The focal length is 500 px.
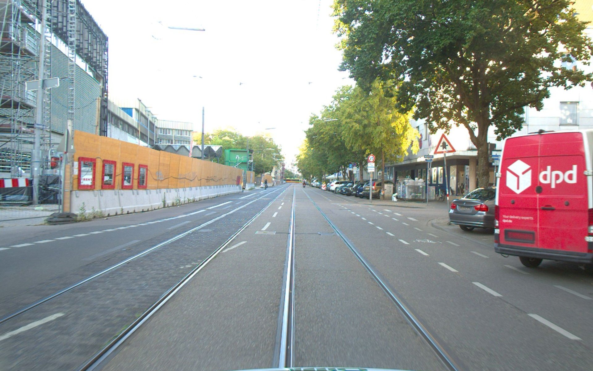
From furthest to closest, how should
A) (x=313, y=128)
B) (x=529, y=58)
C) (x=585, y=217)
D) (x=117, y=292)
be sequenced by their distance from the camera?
(x=313, y=128), (x=529, y=58), (x=585, y=217), (x=117, y=292)

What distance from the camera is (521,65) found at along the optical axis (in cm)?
1651

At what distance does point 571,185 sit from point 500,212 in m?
1.46

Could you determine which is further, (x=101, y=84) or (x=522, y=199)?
(x=101, y=84)

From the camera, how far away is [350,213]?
22.9m

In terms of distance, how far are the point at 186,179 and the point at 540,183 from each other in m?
27.4

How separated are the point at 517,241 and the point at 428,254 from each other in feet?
6.66

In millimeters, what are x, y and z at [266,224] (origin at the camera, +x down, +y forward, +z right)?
(1323, 16487, -1153)

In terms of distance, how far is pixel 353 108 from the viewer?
129ft

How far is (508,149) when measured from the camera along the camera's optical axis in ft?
31.0

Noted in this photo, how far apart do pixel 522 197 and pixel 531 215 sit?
0.34m

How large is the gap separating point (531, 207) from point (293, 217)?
12.2 metres

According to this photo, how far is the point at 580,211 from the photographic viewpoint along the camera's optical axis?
27.3 ft

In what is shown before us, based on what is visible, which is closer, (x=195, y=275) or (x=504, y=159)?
(x=195, y=275)

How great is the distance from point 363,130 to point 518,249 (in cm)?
3132

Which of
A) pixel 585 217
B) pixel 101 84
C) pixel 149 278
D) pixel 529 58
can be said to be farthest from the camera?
pixel 101 84

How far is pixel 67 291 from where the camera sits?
6.61 m

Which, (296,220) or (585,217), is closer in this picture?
(585,217)

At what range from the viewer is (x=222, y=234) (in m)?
13.4

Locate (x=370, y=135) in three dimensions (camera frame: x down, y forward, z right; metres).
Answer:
(-3.68, 40.96, 5.67)

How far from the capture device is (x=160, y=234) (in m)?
13.2

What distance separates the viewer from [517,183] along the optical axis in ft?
30.4

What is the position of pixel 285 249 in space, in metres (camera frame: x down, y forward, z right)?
(1.38, 10.76, -0.35)
